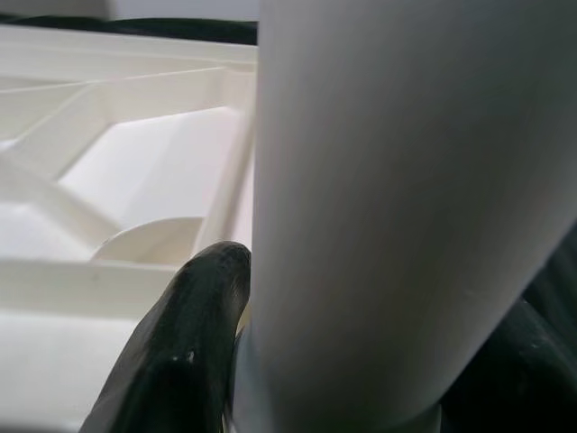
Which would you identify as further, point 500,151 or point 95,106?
point 95,106

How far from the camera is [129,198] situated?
0.176 metres

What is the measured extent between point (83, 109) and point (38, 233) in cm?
11.3

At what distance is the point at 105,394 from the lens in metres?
0.056

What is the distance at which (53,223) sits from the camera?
16.6cm

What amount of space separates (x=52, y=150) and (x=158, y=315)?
18.9 centimetres

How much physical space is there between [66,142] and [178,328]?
203 mm

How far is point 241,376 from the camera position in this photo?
65mm

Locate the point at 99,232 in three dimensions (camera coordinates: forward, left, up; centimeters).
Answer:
(15.9, 8.3, -0.9)

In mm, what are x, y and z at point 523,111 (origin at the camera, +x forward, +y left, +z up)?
(43, -28, 12)

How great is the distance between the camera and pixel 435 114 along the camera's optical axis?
0.042 metres

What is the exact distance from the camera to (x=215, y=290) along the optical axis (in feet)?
0.221

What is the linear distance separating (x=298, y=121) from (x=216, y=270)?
38 mm

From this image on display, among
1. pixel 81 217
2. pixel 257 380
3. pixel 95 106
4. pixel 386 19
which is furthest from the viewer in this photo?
pixel 95 106

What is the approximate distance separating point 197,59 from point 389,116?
0.272 m

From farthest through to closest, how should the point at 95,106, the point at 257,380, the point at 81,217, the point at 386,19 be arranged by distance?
the point at 95,106 → the point at 81,217 → the point at 257,380 → the point at 386,19

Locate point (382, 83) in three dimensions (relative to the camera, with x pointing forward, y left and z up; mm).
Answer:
(42, -11, 15)

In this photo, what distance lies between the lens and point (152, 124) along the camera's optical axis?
0.815 feet

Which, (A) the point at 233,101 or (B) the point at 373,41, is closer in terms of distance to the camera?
(B) the point at 373,41

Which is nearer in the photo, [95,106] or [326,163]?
[326,163]

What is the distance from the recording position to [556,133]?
1.76 inches

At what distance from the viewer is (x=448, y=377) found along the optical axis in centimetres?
5.8
